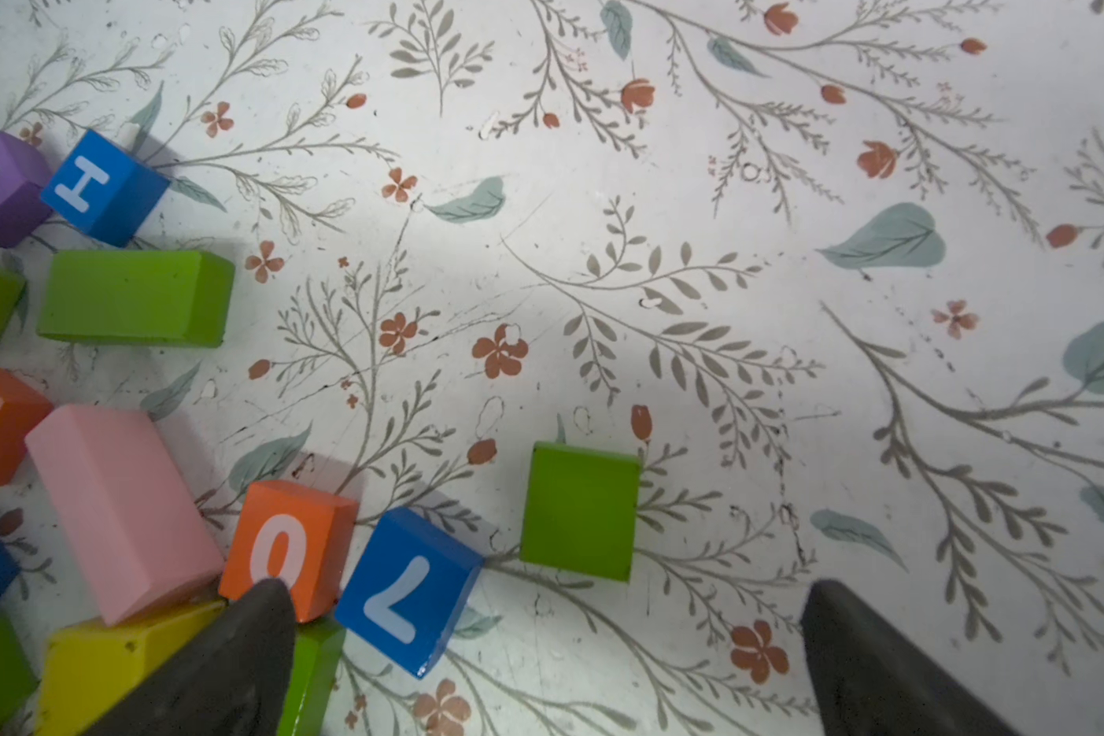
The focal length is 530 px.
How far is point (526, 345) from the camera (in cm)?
17.0
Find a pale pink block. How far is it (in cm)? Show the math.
Location: (129, 517)
Edges: (82, 406), (169, 604)
Size in pixels = √((169 − 82)² + (604 − 406)²) = 216 px
Real size ≈ 6.2 cm
Distance from the camera = focal length × real size ÷ size in pixels = 530 × 6.2 ÷ 216 = 15.2 cm
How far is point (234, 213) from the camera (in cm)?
19.8
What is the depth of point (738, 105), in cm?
17.6
